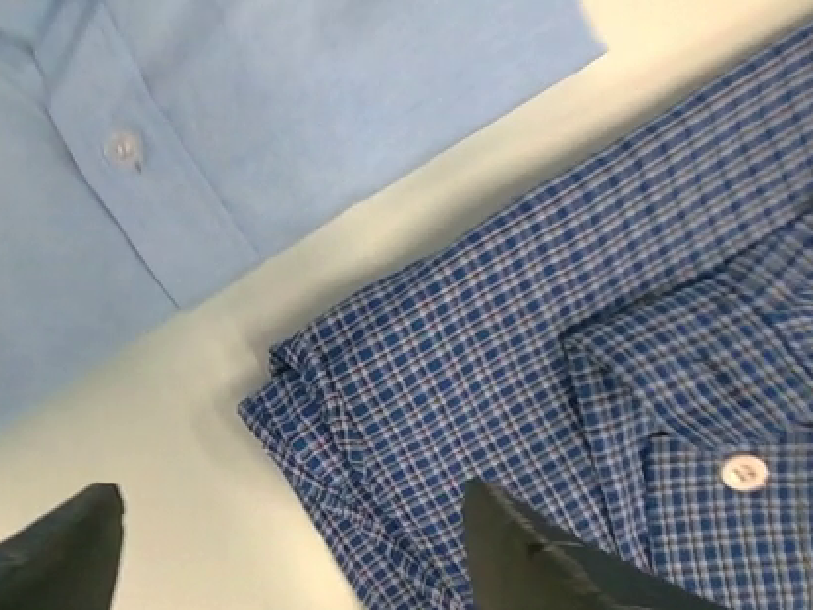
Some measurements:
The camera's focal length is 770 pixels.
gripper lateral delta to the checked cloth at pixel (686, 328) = 4.8 in right
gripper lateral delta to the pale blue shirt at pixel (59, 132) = 2.6 in left
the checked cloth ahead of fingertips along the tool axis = 3.3 in
